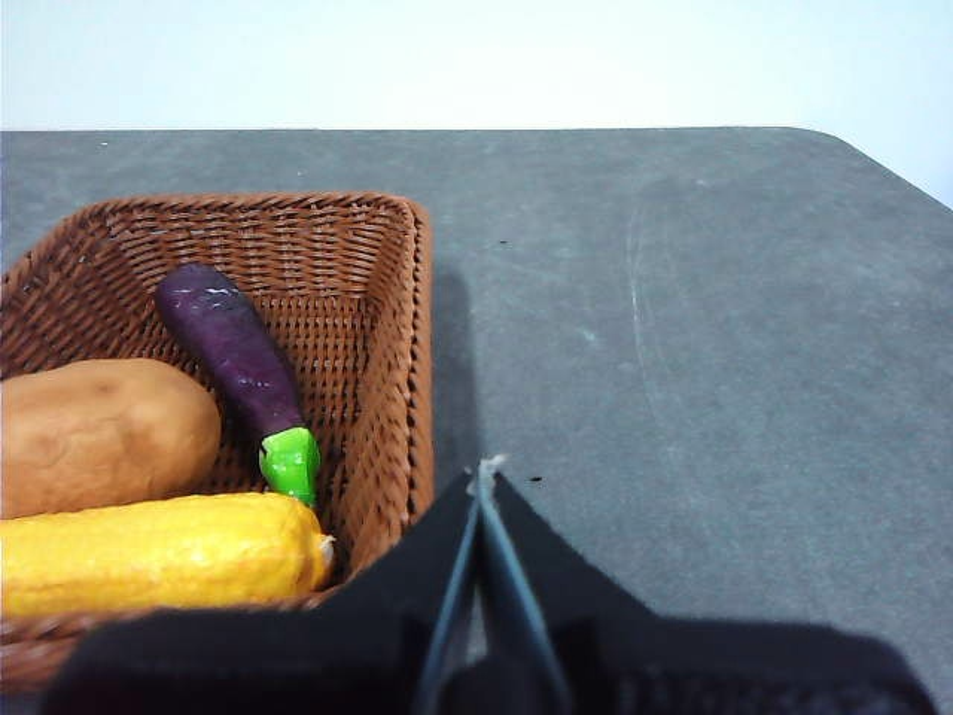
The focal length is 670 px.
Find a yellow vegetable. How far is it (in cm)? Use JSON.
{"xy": [219, 550], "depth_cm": 19.9}
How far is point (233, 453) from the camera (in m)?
0.286
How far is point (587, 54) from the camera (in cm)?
65.9
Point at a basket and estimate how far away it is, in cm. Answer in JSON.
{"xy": [332, 267], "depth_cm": 39.3}
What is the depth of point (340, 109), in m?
0.682
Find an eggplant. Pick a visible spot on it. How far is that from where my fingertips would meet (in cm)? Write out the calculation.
Where the fingertips would meet: pixel (487, 485), depth ≈ 13.4 cm
Eggplant: pixel (206, 313), depth ≈ 30.3 cm
Forward = object depth - fingertip depth = 30.3 - 13.4 = 16.9 cm
Right of the fingertips ≈ -12.7 cm
Down from the fingertips ≈ -4.5 cm
Distance = √(forward² + right² + down²) = √(16.9² + (-12.7)² + (-4.5)²) = 21.6 cm
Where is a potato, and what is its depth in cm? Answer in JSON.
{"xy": [100, 432], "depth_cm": 22.0}
